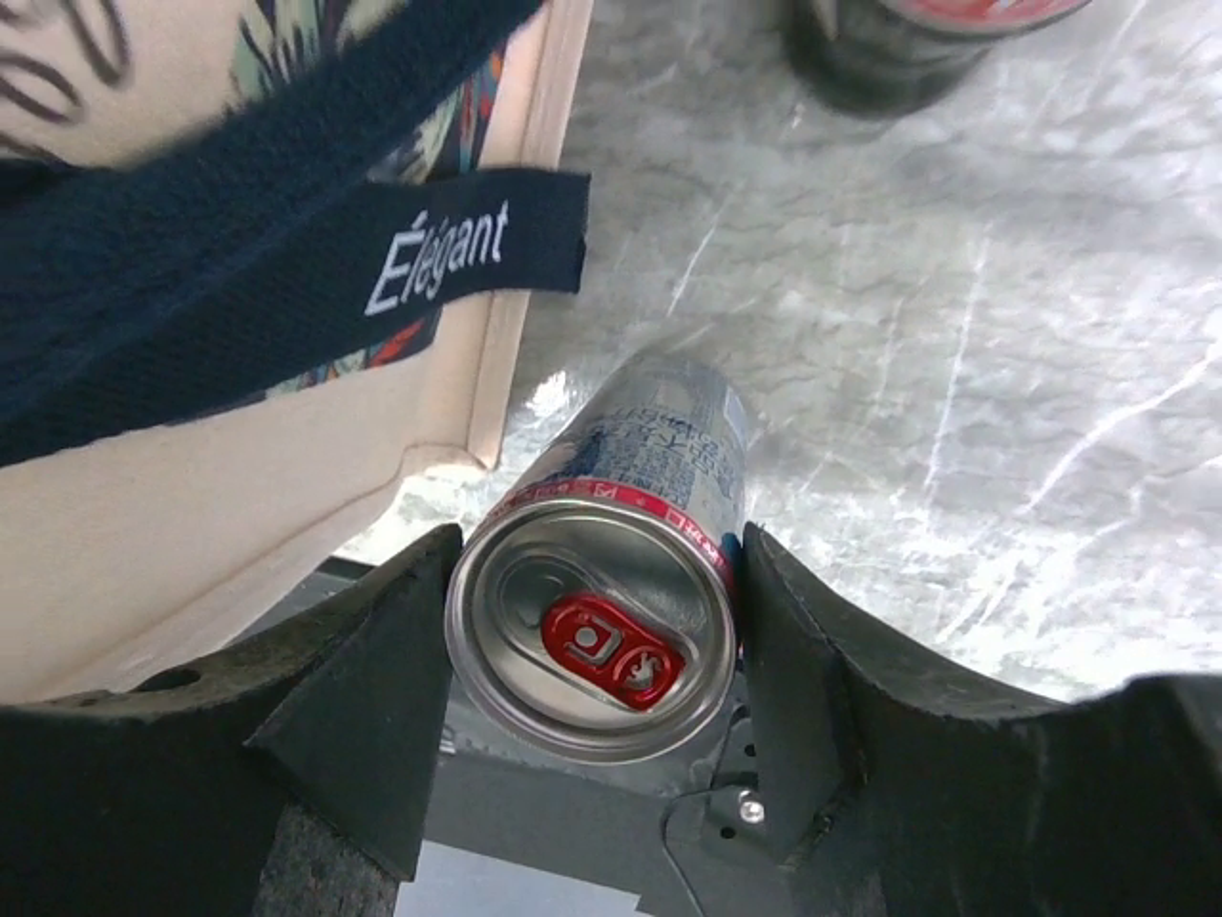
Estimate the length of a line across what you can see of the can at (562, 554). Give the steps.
True size: about 4.6 cm
Opposite edges: (464, 550), (733, 563)
Size in the image = sqrt((733 - 464)^2 + (563 - 550)^2) = 269 px
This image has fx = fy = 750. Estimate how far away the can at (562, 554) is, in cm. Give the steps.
Depth = focal length * true size / size in the image = 750 * 4.6 / 269 = 12.8 cm
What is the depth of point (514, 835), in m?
0.318
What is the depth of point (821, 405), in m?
0.255
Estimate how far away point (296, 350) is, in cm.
12.6
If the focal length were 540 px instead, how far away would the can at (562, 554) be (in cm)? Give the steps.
Depth = focal length * true size / size in the image = 540 * 4.6 / 269 = 9.2 cm
